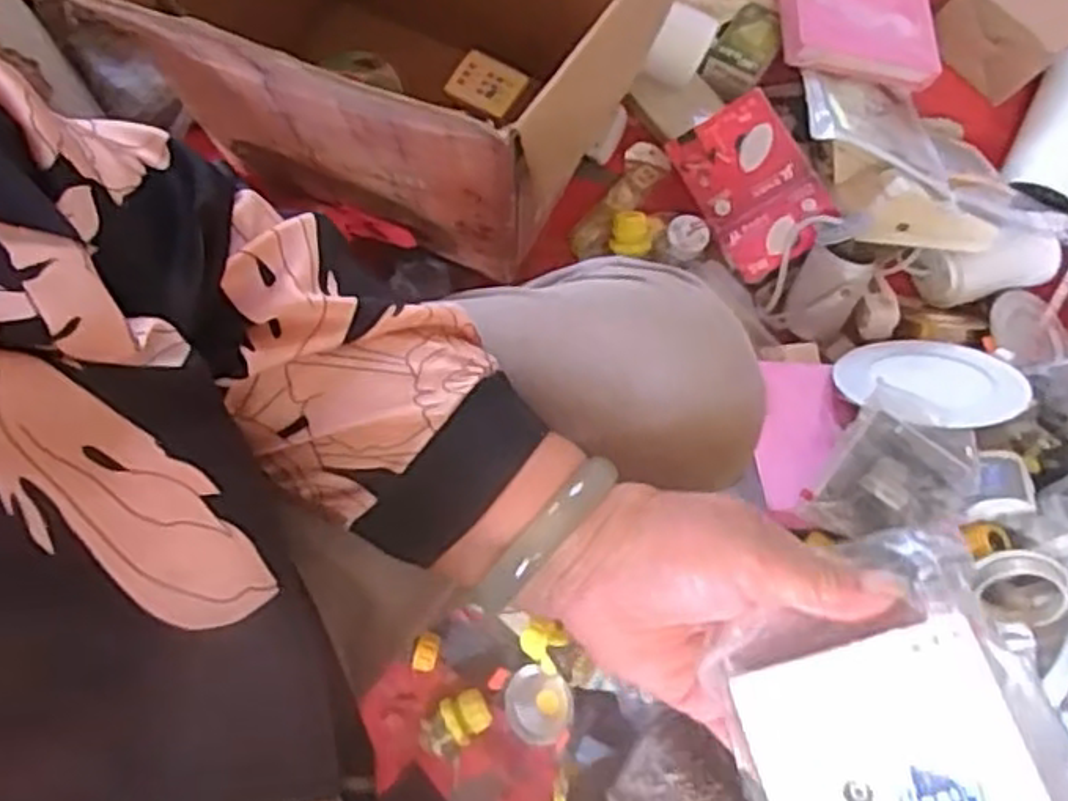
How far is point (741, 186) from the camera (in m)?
0.857
